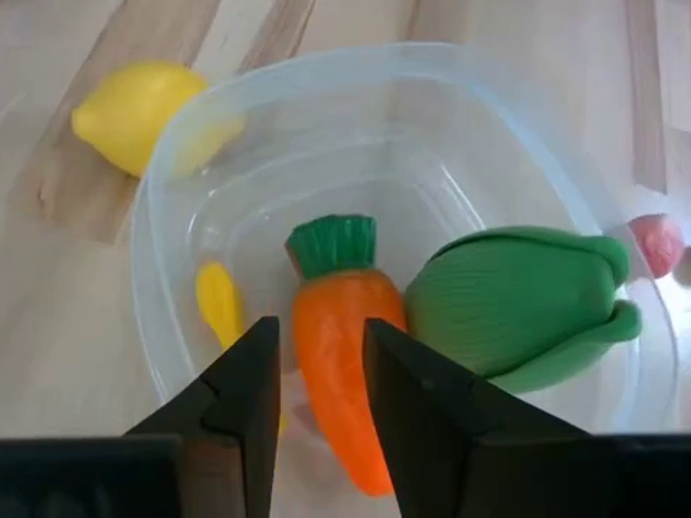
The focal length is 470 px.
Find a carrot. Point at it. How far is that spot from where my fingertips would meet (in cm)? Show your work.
Where the fingertips would meet: at (334, 336), depth ≈ 10.9 cm
Carrot: at (343, 359), depth ≈ 15.2 cm
Ahead = object depth − fingertip depth = 15.2 − 10.9 = 4.3 cm
Right of the fingertips ≈ 0.7 cm
Down from the fingertips ≈ 1.5 cm
Straight-line distance = √(ahead² + right² + down²) = √(4.3² + 0.7² + 1.5²) = 4.6 cm
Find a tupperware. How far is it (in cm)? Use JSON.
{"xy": [408, 187], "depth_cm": 22.0}
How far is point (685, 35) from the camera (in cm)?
31.5
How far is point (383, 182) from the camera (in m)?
0.217
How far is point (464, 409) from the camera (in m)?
0.065
